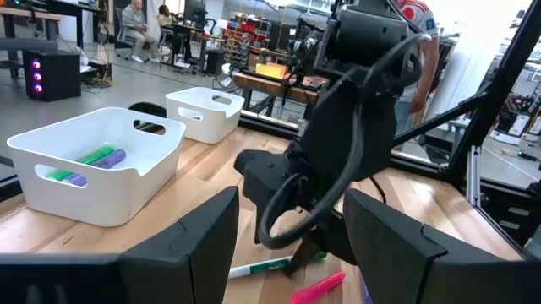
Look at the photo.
Which of the pink marker at (x=331, y=282) or the purple marker at (x=115, y=157) would a right-to-left scan of the image pass over first? Return JSON. Answer: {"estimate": "the pink marker"}
Reading the objects left to right like words in a sentence, does the pink marker at (x=331, y=282) come before or after the purple marker at (x=115, y=157)? Return JSON. Answer: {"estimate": "after"}
If you scatter-plot the objects' pixel coordinates on matplotlib's default y-up axes without inverting them, which of the purple marker at (x=115, y=157) or the green marker at (x=275, y=264) is plotted higher? Return JSON. Answer: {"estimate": "the green marker"}
